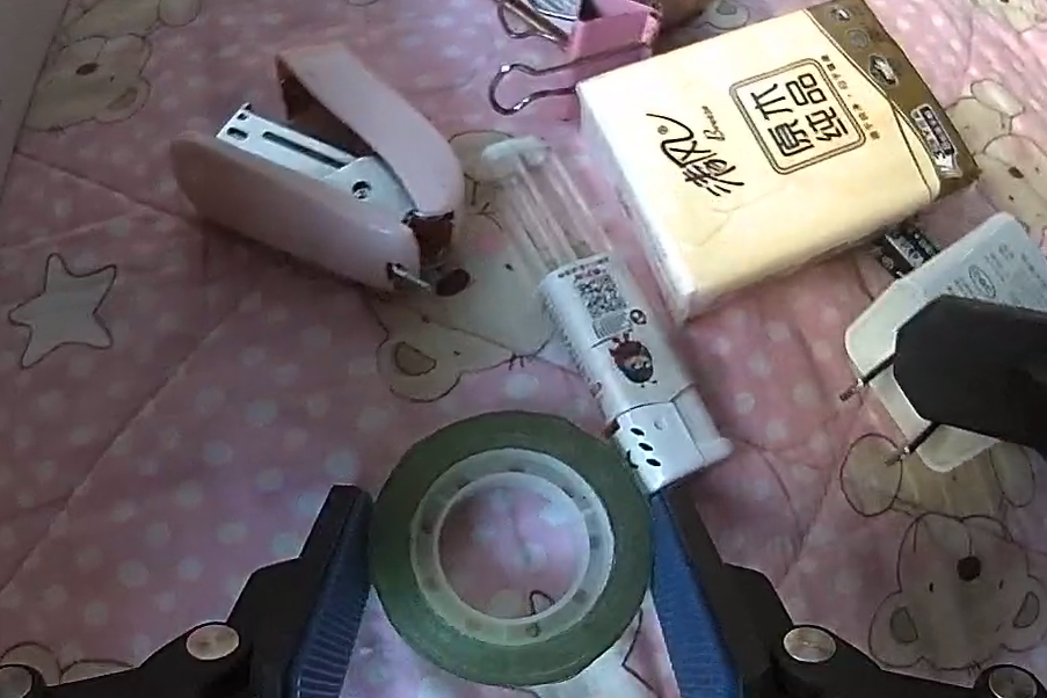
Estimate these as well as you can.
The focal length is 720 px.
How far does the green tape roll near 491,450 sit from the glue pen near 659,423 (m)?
0.031 m
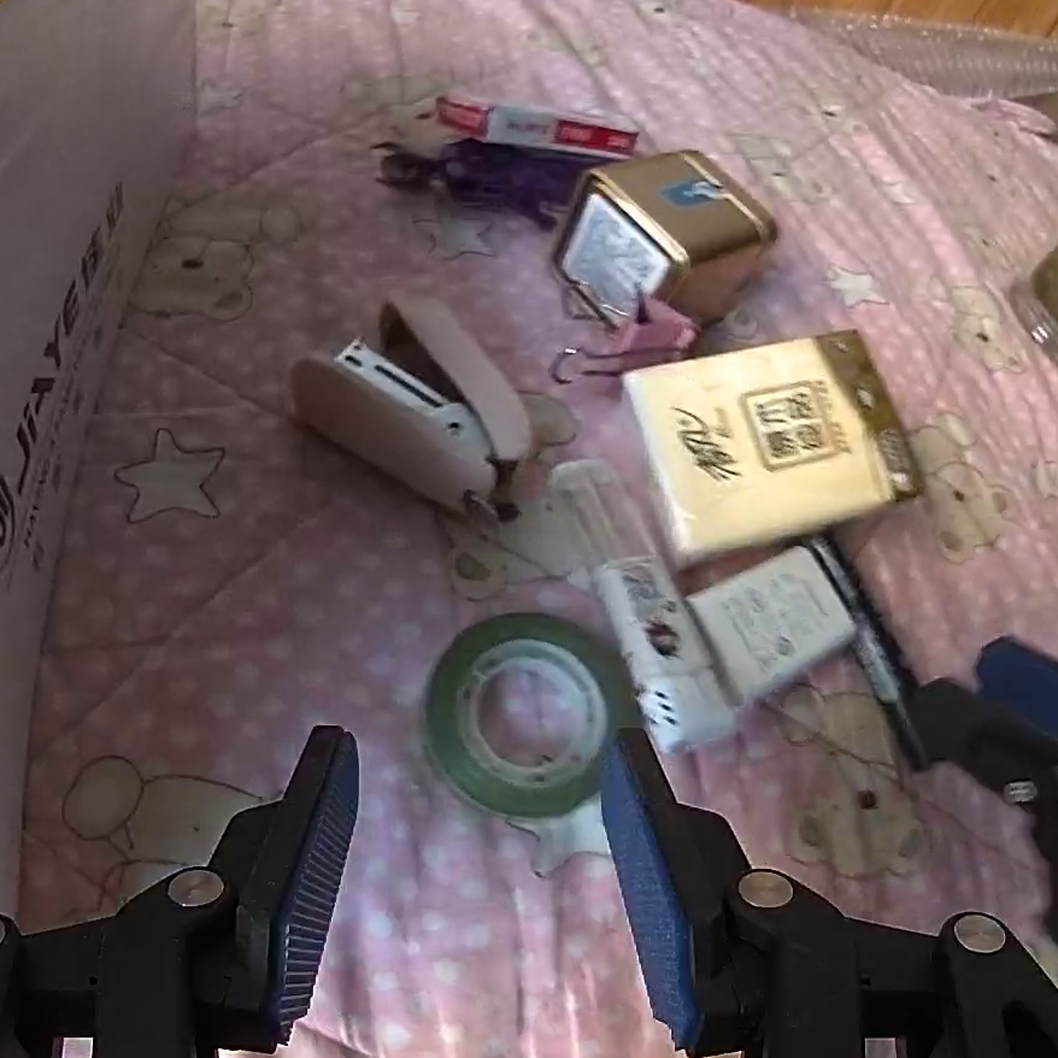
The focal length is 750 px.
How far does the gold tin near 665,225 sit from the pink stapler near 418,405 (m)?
0.090 m
